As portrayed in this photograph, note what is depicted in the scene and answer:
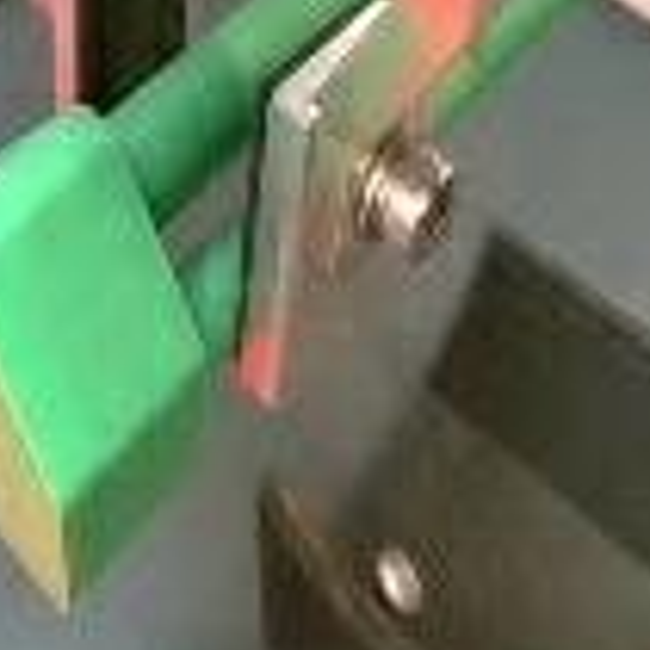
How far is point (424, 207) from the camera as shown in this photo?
12.7cm

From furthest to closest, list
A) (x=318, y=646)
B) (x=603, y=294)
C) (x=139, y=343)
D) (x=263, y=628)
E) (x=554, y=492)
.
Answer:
(x=603, y=294) > (x=554, y=492) > (x=263, y=628) > (x=318, y=646) > (x=139, y=343)

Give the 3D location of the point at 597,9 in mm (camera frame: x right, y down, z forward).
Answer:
(93, -82, 372)

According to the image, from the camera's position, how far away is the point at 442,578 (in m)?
0.274

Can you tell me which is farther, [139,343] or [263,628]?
[263,628]

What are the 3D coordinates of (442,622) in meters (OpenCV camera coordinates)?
(0.031, 0.061, 0.268)

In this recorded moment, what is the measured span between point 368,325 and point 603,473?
7.7cm

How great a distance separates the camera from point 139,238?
4.89 inches

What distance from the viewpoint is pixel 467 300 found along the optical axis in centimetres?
29.0

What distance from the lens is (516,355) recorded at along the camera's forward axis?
0.286m

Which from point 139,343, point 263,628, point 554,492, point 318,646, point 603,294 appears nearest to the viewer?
point 139,343

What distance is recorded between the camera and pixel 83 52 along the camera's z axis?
0.466ft

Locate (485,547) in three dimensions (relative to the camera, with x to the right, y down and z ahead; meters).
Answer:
(0.044, 0.047, 0.278)

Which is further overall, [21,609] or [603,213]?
[603,213]

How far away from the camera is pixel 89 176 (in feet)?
0.395

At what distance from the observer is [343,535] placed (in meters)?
0.278

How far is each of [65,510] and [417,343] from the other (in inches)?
8.19

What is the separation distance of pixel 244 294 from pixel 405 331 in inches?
7.03

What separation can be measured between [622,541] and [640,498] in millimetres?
11

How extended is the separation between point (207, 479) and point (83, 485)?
0.176m

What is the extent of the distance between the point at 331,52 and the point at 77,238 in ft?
0.115

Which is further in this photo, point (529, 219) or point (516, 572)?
point (529, 219)

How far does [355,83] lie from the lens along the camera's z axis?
12.5cm
